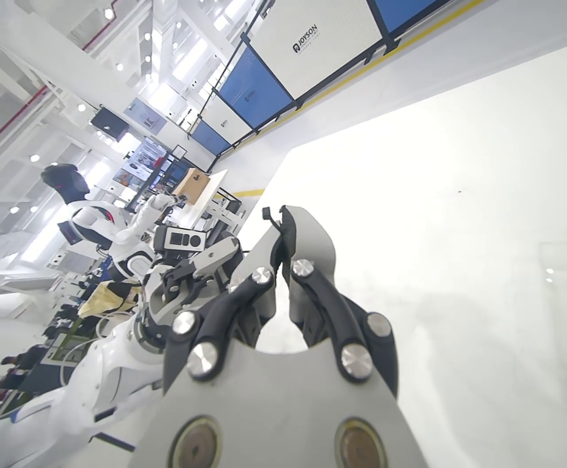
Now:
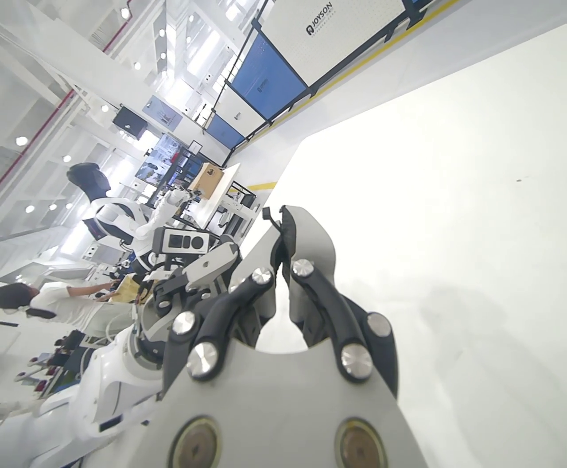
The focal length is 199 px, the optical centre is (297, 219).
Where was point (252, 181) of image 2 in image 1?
[238, 188]
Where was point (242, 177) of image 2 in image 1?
[228, 183]
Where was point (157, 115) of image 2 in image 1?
[140, 118]
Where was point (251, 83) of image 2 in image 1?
[238, 92]
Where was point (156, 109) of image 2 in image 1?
[138, 112]
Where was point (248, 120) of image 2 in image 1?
[235, 128]
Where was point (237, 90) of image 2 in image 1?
[224, 98]
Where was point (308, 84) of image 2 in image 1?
[294, 97]
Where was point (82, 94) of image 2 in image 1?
[56, 91]
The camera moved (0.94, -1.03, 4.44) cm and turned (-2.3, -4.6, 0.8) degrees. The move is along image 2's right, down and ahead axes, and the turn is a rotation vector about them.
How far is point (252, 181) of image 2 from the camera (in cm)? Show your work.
Same point in image 1: (238, 188)
Lens distortion: small
Without the rotation = (238, 188) rotated by (2.3, 4.6, -0.8) degrees = (254, 181)
Disparity in x = 254 − 252 = 2 px, too small to triangulate
Depth by eye ≈ 332.9 cm
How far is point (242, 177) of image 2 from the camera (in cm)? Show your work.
Same point in image 1: (228, 183)
Lens distortion: small
Without the rotation = (228, 183) rotated by (2.3, 4.6, -0.8) degrees = (244, 177)
Disparity in x = 244 − 242 = 2 px, too small to triangulate
Depth by eye ≈ 391.3 cm
